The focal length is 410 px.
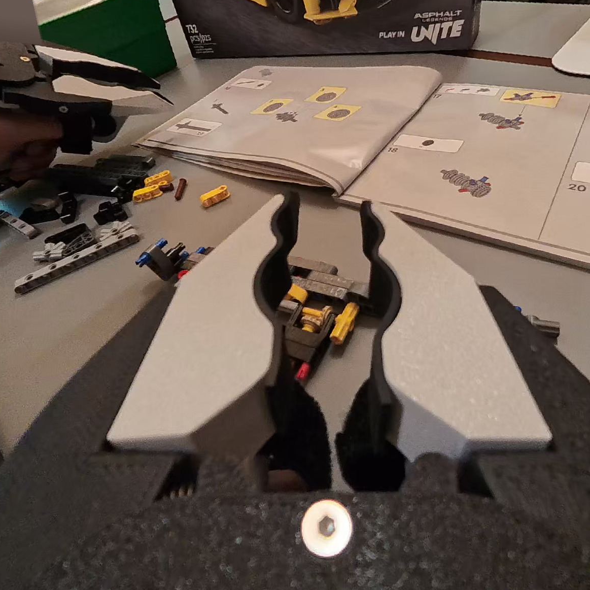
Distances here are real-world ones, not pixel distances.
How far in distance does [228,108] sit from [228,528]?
44.8 cm

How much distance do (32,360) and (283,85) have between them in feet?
1.167

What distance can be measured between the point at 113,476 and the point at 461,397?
0.055 m

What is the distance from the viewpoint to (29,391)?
0.251 m

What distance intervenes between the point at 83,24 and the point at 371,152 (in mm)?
391

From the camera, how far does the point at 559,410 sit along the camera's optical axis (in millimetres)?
66

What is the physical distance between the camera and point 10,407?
247 millimetres

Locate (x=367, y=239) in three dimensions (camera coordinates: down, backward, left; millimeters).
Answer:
(-18, -124, -23)

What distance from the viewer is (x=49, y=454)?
0.226 feet

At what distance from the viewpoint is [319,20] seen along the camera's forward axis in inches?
17.58

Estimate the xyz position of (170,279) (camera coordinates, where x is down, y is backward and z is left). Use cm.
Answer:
(-1.3, -28.3, 8.0)

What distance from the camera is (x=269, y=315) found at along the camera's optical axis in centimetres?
9.1

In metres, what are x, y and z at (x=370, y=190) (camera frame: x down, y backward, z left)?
(-0.078, -0.286, -0.057)

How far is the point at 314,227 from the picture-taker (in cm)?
28.3

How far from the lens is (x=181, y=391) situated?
0.247 ft

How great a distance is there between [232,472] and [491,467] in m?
0.038

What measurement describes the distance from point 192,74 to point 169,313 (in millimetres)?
549

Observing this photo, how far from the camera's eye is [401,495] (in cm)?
5.5
